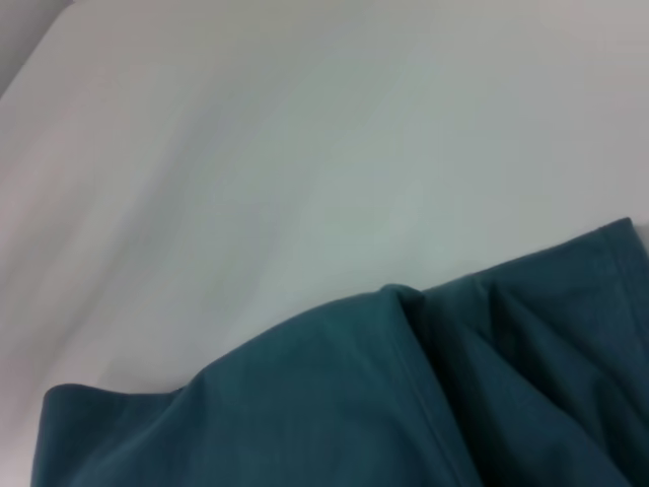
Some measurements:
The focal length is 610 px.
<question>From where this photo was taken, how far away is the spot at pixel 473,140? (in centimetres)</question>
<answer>30.1 cm.</answer>
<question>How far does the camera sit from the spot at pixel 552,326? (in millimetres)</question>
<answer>231 mm.</answer>
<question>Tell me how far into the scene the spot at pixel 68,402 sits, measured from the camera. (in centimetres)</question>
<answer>32.6 cm.</answer>
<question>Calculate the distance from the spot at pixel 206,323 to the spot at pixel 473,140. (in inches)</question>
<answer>6.9 in.</answer>
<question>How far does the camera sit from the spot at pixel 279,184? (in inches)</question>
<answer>14.6 in.</answer>
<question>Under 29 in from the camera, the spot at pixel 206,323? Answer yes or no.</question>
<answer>Yes.</answer>
